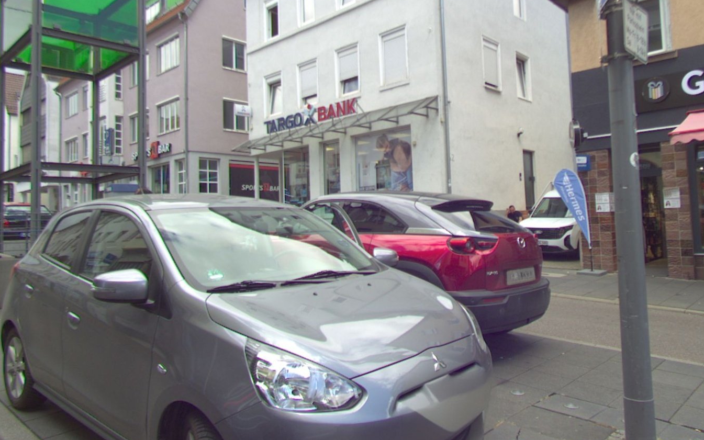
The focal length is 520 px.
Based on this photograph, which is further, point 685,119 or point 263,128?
point 263,128

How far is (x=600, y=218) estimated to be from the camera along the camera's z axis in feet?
36.8

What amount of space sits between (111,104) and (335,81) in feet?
57.8

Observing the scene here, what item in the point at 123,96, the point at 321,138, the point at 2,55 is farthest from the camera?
the point at 123,96

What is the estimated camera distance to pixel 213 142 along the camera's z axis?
25.3m

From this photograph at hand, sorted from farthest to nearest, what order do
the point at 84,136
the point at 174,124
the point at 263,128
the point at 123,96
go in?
the point at 84,136, the point at 123,96, the point at 174,124, the point at 263,128

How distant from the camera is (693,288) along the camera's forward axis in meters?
9.13

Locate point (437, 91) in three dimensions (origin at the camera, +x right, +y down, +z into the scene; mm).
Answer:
(2391, -3472, 14238)

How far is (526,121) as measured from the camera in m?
17.9

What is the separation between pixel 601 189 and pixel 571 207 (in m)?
0.74

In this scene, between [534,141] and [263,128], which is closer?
[534,141]

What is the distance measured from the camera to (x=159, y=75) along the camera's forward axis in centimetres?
2702

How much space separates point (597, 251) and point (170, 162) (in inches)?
811

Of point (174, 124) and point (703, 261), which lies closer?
point (703, 261)

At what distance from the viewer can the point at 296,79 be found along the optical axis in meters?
18.8

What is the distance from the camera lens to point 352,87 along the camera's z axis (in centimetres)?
1732

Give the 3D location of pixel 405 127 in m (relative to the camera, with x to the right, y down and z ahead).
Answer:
(1.60, -2.66, 15.32)

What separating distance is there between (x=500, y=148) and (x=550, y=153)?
3.74 m

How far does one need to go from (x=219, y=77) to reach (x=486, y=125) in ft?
48.9

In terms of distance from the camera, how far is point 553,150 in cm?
1933

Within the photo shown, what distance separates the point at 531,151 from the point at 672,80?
8.14 meters

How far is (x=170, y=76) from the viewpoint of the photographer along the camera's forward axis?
2584 centimetres

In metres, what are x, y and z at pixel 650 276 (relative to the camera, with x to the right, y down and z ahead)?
(6.25, 1.16, 10.57)
